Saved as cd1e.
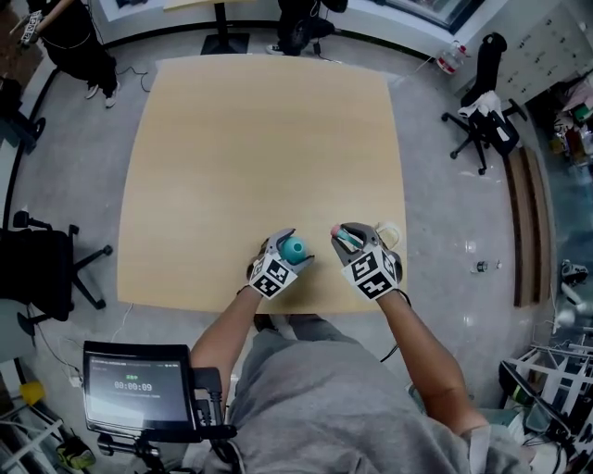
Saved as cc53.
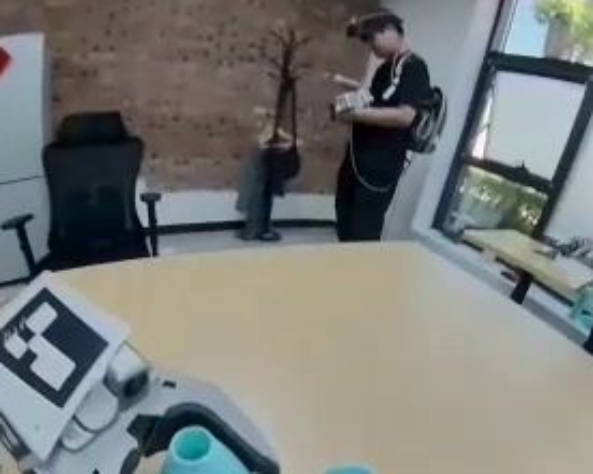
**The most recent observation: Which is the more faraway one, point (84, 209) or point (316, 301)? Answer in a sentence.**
Looking at point (84, 209) and point (316, 301), the one further back is point (84, 209).

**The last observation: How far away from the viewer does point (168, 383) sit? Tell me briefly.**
Point (168, 383) is at a depth of 22 centimeters.

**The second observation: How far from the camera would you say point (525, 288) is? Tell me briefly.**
The scene depth at point (525, 288) is 140 centimeters.

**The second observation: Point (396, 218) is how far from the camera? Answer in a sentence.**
From where the picture was taken, point (396, 218) is about 288 centimeters away.

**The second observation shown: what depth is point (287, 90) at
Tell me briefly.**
The camera sees point (287, 90) at a depth of 265 centimeters.

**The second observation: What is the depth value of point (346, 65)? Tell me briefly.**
The camera is separated from point (346, 65) by 305 centimeters.

